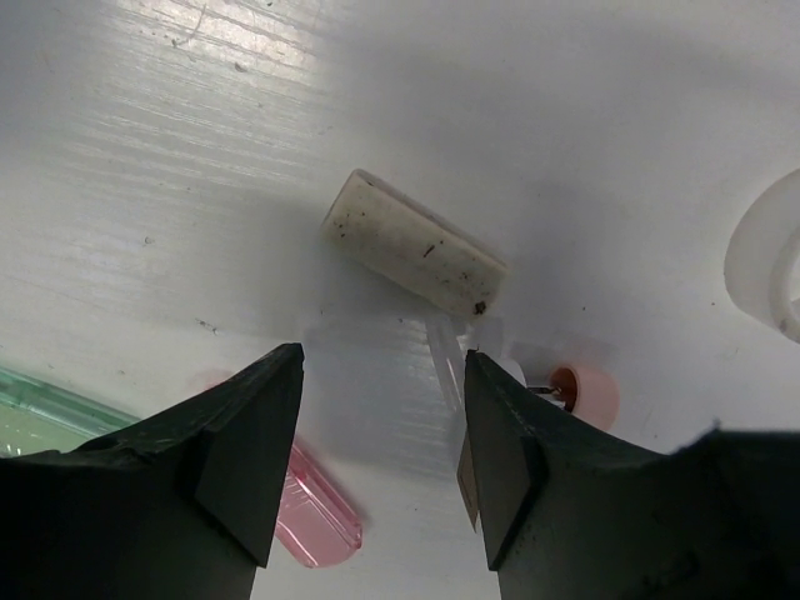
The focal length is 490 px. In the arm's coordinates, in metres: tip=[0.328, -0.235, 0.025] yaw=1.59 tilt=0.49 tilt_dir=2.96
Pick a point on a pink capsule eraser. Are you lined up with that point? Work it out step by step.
Pink capsule eraser: at (313, 506)
Where the gripper would land: (377, 340)
Gap right in the image ≈ -0.025 m
Gap up in the image ≈ -0.064 m
Image right, in the arm's axes = (cos(yaw), sin(yaw)) = (cos(1.59), sin(1.59)) = (-0.019, 1.000)
Image up, in the arm's axes = (-sin(yaw), cos(yaw)) = (-1.000, -0.019)
Move = gap right · image right + gap up · image up = -0.025 · (-0.019, 1.000) + (-0.064) · (-1.000, -0.019) = (0.064, -0.024) m
Goal = tip + move = (0.328, -0.235) + (0.064, -0.024) = (0.392, -0.259) m
Length of the move = √(0.064² + (-0.024)²) = 0.068 m
Lined up (within 0.02 m)? 0.068 ≥ 0.02, so no
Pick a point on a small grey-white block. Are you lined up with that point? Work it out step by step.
Small grey-white block: at (416, 244)
Where the gripper would land: (377, 340)
Gap right in the image ≈ 0.011 m
Gap up in the image ≈ 0.036 m
Image right, in the arm's axes = (cos(yaw), sin(yaw)) = (cos(1.59), sin(1.59)) = (-0.019, 1.000)
Image up, in the arm's axes = (-sin(yaw), cos(yaw)) = (-1.000, -0.019)
Move = gap right · image right + gap up · image up = 0.011 · (-0.019, 1.000) + 0.036 · (-1.000, -0.019) = (-0.036, 0.010) m
Goal = tip + move = (0.328, -0.235) + (-0.036, 0.010) = (0.292, -0.225) m
Length of the move = √((-0.036)² + 0.010²) = 0.037 m
Lined up (within 0.02 m)? 0.037 ≥ 0.02, so no
